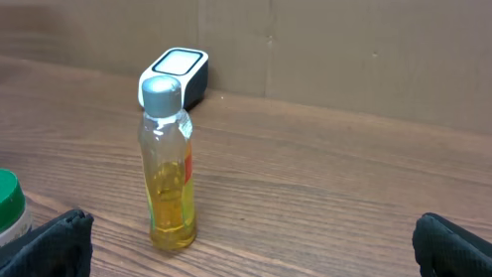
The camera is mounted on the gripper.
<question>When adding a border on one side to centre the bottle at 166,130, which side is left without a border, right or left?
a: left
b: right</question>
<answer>b</answer>
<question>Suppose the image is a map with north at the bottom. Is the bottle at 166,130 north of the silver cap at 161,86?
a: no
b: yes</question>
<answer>b</answer>
